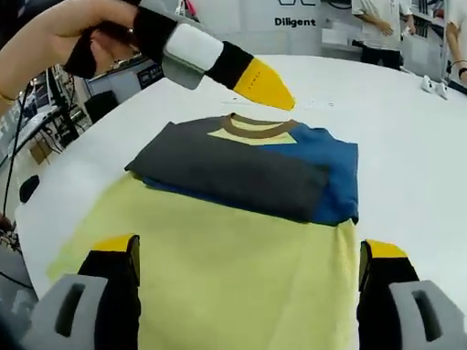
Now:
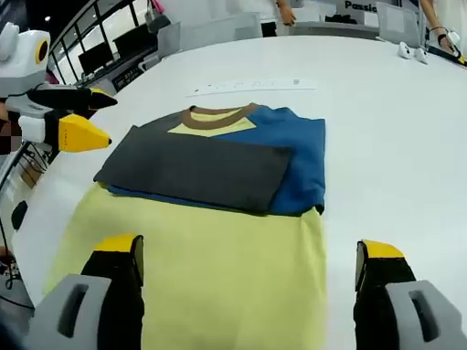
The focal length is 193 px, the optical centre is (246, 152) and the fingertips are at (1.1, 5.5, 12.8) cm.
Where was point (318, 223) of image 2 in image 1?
[353, 233]
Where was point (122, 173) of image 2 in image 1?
[158, 166]
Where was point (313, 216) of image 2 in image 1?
[348, 226]
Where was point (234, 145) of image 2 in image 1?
[276, 156]
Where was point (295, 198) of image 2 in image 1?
[332, 210]
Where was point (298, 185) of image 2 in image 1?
[335, 199]
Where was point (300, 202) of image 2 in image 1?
[336, 213]
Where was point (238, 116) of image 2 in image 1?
[279, 130]
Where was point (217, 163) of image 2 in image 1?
[261, 170]
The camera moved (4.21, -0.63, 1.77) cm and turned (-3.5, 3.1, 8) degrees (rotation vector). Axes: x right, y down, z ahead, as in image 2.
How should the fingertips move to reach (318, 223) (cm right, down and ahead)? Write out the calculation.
Same point in image 1: (353, 233)
Lens distortion: too large to triangulate
Estimated depth ≈ 15.0 cm
Right of the camera ≈ 6.2 cm
Down from the camera ≈ 6.1 cm
From the fingertips = (right, down, depth) − fingertips = (6.2, 6.1, 15.0) − (1.1, 5.5, 12.8) = (5.1, 0.6, 2.2) cm
Would closing now pinch that exact spot? no
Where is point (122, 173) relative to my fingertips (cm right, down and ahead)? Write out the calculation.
Same point in image 1: (158, 166)
Lens distortion: too large to triangulate
Estimated depth ≈ 25.3 cm
Right of the camera ≈ -19.2 cm
Down from the camera ≈ 3.1 cm
From the fingertips = (right, down, depth) − fingertips = (-19.2, 3.1, 25.3) − (1.1, 5.5, 12.8) = (-20.3, -2.4, 12.5) cm
Would closing now pinch that exact spot? no
